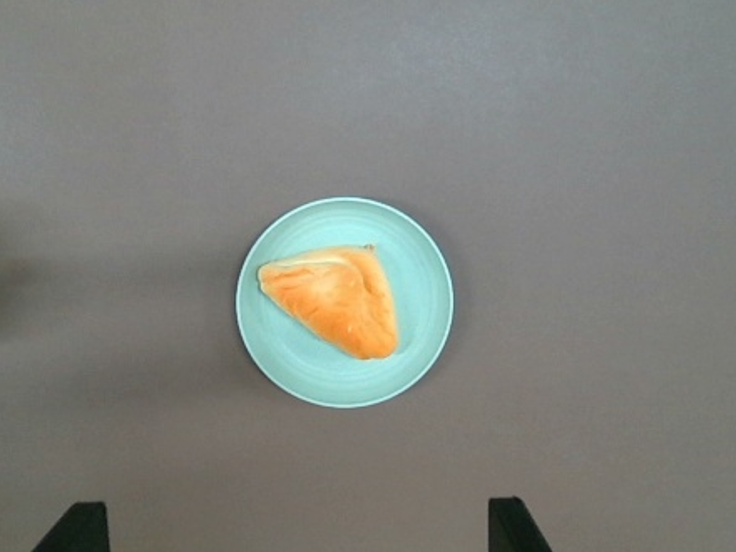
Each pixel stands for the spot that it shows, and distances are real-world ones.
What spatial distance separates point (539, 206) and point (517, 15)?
0.171 meters

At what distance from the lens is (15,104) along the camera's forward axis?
1.860ft

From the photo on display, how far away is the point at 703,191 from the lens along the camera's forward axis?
1.997ft

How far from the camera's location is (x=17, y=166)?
57.7cm

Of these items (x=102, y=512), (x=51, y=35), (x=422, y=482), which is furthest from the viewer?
(x=422, y=482)

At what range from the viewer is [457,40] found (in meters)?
0.573

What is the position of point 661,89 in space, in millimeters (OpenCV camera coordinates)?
(266, -169, 589)

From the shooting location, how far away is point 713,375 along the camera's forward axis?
0.645 meters

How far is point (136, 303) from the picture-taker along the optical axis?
60.6 centimetres

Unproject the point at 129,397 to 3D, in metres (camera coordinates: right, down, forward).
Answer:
(-0.234, 0.119, 0.624)

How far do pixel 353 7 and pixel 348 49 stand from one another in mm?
36

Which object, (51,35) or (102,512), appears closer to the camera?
(102,512)

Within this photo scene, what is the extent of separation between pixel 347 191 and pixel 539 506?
375 mm

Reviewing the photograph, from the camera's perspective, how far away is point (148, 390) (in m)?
0.623

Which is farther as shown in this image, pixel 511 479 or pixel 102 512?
pixel 511 479

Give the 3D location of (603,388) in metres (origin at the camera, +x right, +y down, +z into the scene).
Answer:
(0.231, 0.111, 0.642)

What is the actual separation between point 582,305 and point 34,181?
52.8 cm

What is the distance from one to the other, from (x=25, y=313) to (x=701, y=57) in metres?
0.670

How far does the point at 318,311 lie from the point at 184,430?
0.636ft

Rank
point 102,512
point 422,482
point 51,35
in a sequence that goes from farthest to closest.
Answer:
point 422,482 > point 51,35 > point 102,512

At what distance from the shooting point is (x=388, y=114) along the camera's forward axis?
0.583m

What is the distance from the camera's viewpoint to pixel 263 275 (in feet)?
1.908
